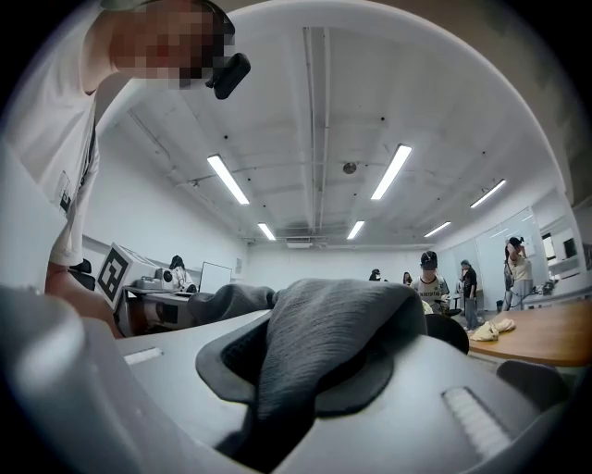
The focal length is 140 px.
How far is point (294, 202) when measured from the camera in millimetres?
3859

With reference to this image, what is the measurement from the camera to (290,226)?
17.178ft

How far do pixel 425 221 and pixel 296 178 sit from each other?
567.9cm

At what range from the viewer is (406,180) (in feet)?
9.379

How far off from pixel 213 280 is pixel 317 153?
3885 millimetres

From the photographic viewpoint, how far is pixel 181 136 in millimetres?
1628

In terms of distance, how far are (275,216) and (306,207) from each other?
1150 mm

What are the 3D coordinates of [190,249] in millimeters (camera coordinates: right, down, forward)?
(-2574, 231, 2937)

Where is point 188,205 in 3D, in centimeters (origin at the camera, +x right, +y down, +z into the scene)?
(-258.1, -84.1, 282.8)

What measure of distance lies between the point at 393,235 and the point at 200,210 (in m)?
6.796

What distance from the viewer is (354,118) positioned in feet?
5.664

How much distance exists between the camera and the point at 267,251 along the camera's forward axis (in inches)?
232.30

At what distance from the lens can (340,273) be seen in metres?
5.217

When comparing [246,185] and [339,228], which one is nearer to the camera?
[246,185]

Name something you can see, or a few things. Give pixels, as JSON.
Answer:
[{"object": "grey fabric", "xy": [324, 343]}]

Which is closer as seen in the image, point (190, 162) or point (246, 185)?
point (190, 162)

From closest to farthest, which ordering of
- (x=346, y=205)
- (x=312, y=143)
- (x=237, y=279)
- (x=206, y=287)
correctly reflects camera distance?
(x=312, y=143)
(x=206, y=287)
(x=346, y=205)
(x=237, y=279)

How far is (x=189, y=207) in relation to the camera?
2863 mm
